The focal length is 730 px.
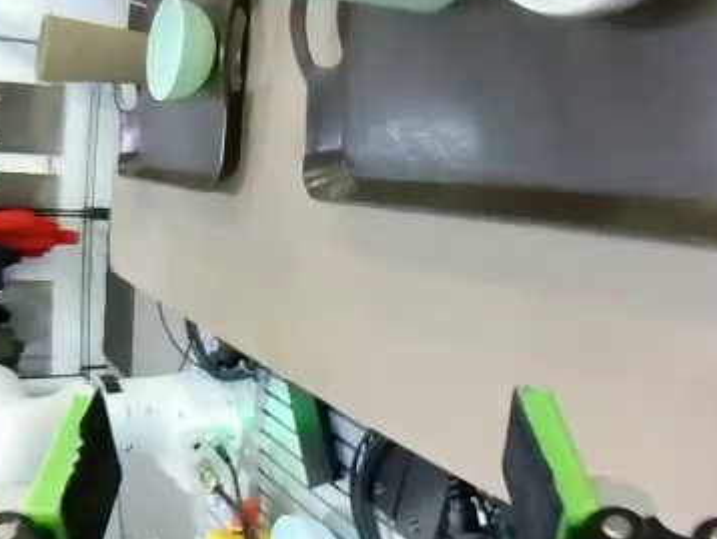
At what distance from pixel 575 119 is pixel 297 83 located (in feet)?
1.007

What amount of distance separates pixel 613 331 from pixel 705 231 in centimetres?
8.2

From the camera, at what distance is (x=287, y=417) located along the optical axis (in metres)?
0.931

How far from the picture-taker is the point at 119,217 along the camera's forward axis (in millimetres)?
1077

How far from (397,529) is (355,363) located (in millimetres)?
269

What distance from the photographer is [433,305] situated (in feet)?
1.514

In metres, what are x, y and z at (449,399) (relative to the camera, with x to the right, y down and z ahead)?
(0.057, 0.081, 0.447)

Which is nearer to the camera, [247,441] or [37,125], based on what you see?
[247,441]

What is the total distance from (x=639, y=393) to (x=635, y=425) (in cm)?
1.6

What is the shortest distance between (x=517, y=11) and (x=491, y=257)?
14.1 cm

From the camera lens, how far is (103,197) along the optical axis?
14.622 ft

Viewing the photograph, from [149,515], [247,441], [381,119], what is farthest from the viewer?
[149,515]

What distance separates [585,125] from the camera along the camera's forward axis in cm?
35.1

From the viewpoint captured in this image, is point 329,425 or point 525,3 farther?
point 329,425

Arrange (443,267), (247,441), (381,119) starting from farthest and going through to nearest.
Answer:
(247,441) → (381,119) → (443,267)

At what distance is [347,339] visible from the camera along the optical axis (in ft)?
1.786

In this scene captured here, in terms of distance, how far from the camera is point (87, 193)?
4.414m

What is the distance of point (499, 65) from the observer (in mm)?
398

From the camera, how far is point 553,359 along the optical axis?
1.238 feet

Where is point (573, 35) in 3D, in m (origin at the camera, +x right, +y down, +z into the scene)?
(0.114, -0.119, 0.353)

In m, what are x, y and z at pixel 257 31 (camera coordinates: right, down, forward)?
(-0.095, -0.227, 0.664)

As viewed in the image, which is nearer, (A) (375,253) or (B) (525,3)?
(B) (525,3)

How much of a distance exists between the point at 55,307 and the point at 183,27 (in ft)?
13.695
